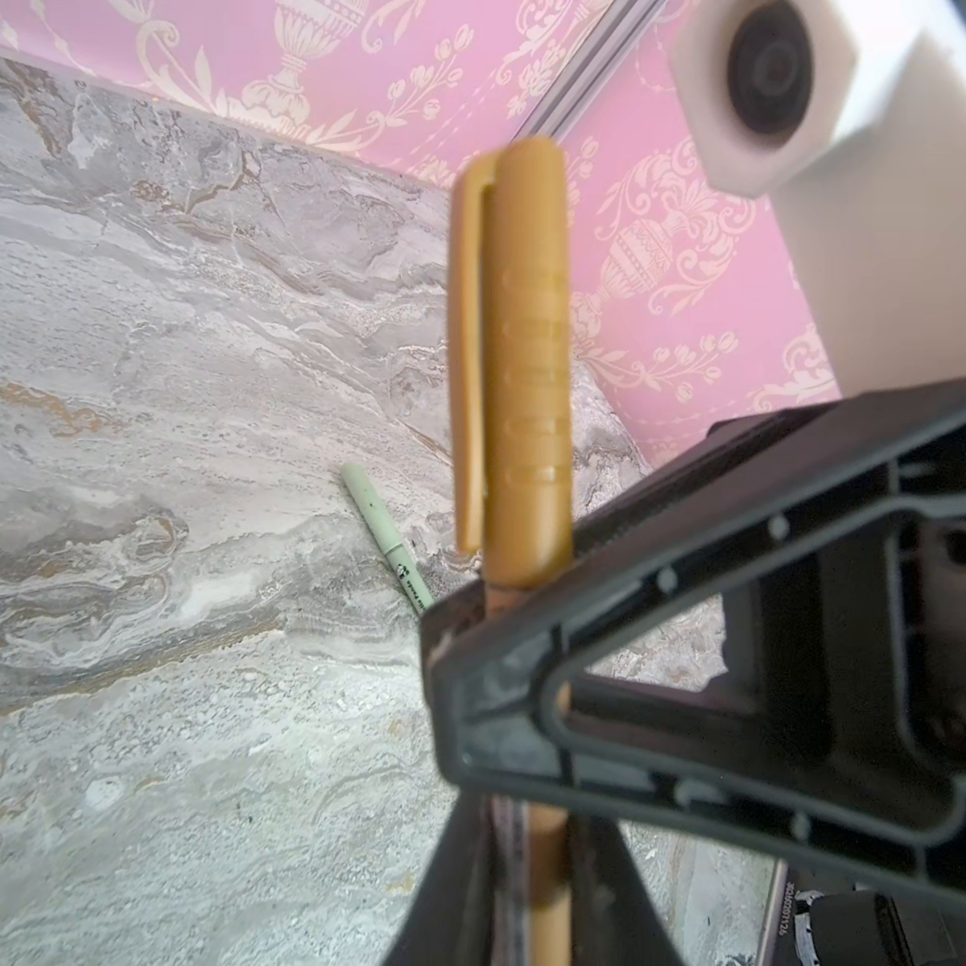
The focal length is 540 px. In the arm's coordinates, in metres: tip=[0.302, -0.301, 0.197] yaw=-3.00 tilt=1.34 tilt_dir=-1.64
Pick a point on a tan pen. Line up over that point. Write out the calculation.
Tan pen: pixel (509, 263)
Going straight down, the gripper lands at: (188, 925)
Offset right in the picture ~ -0.049 m (measured in the arm's xy plane; from this camera angle, the point appears right of the landing spot)
Offset up in the picture ~ 0.037 m
Picture right, in the arm's axes = (cos(yaw), sin(yaw)) = (cos(-3.00), sin(-3.00)) = (-0.990, -0.141)
Picture up, in the arm's axes = (-sin(yaw), cos(yaw)) = (0.141, -0.990)
Move = offset right * picture right + offset up * picture up = -0.049 * (-0.990, -0.141) + 0.037 * (0.141, -0.990) = (0.054, -0.030) m
Goal = tip + move = (0.302, -0.301) + (0.054, -0.030) = (0.356, -0.331) m
Distance to move = sqrt(0.054**2 + (-0.030)**2) = 0.062 m
Already lined up (within 0.02 m)? 0.062 >= 0.02, so no
